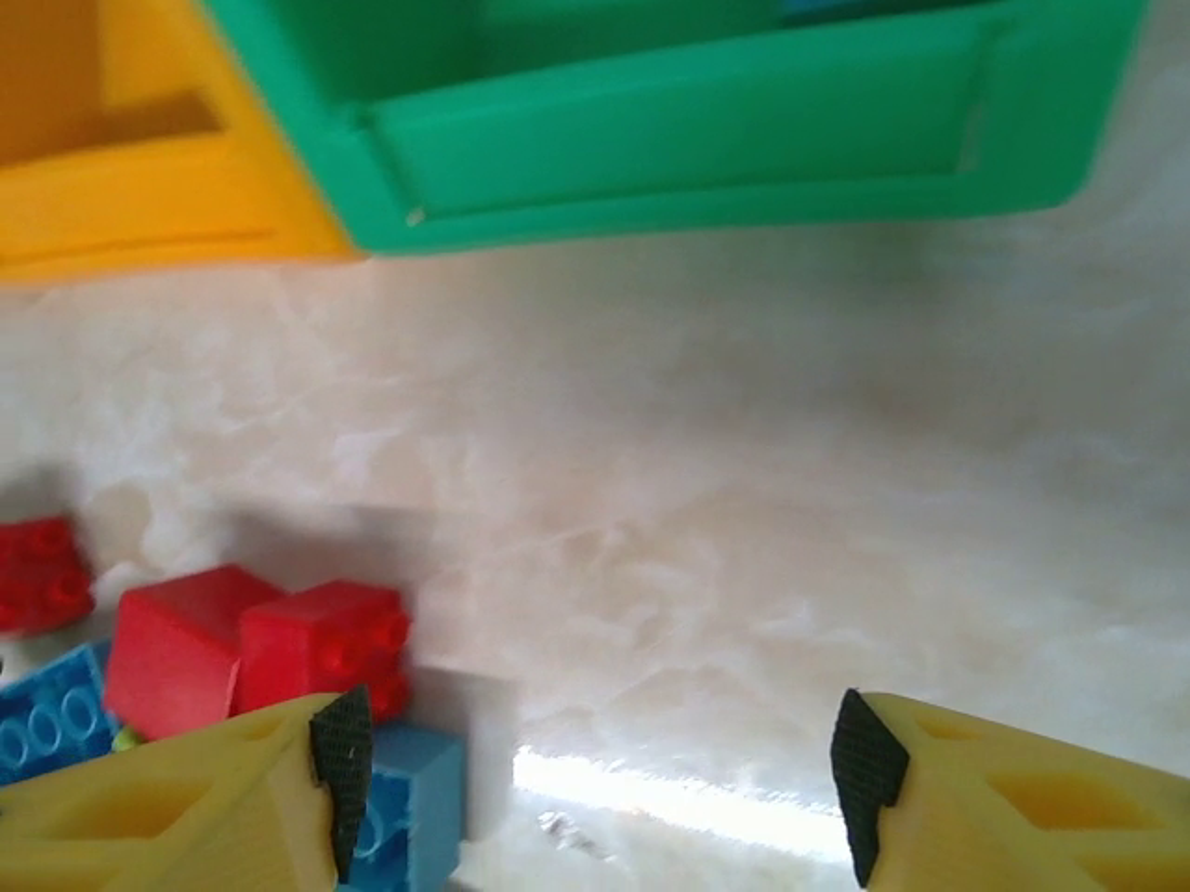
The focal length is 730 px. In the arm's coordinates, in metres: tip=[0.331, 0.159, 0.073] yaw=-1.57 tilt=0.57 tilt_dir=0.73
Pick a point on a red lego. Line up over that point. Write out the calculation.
Red lego: at (43, 567)
Where the gripper would land: (716, 613)
Offset right in the picture ≈ -0.197 m
Offset up in the picture ≈ -0.002 m
Picture right, in the arm's axes = (cos(yaw), sin(yaw)) = (cos(-1.57), sin(-1.57)) = (0.001, -1.000)
Picture up, in the arm's axes = (-sin(yaw), cos(yaw)) = (1.000, 0.001)
Move = offset right * picture right + offset up * picture up = -0.197 * (0.001, -1.000) + (-0.002) * (1.000, 0.001) = (-0.002, 0.197) m
Target = tip + move = (0.331, 0.159) + (-0.002, 0.197) = (0.329, 0.356) m
Length of the move = sqrt((-0.002)^2 + 0.197^2) = 0.197 m
Lined up before moving (within 0.02 m)? 0.197 >= 0.02, so no
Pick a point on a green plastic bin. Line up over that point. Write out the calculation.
Green plastic bin: at (452, 121)
Where the gripper would land: (716, 613)
Offset right in the picture ≈ -0.031 m
Offset up in the picture ≈ 0.087 m
Picture right, in the arm's axes = (cos(yaw), sin(yaw)) = (cos(-1.57), sin(-1.57)) = (0.001, -1.000)
Picture up, in the arm's axes = (-sin(yaw), cos(yaw)) = (1.000, 0.001)
Move = offset right * picture right + offset up * picture up = -0.031 * (0.001, -1.000) + 0.087 * (1.000, 0.001) = (0.087, 0.031) m
Target = tip + move = (0.331, 0.159) + (0.087, 0.031) = (0.418, 0.190) m
Length of the move = sqrt(0.087^2 + 0.031^2) = 0.092 m
Lined up before moving (within 0.02 m)? 0.092 >= 0.02, so no
